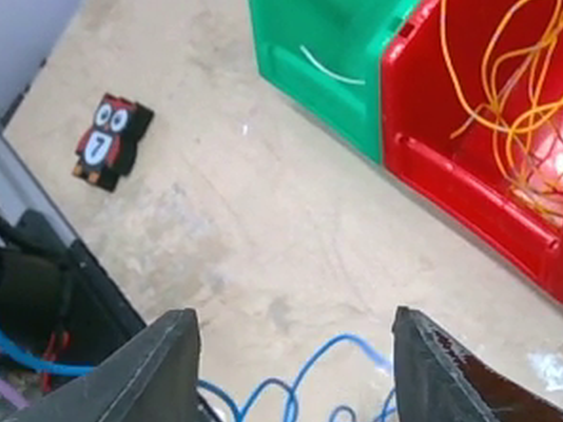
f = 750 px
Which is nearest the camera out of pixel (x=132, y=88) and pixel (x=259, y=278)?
pixel (x=259, y=278)
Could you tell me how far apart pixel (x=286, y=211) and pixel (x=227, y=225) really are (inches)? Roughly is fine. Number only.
2
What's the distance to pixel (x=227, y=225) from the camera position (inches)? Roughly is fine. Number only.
19
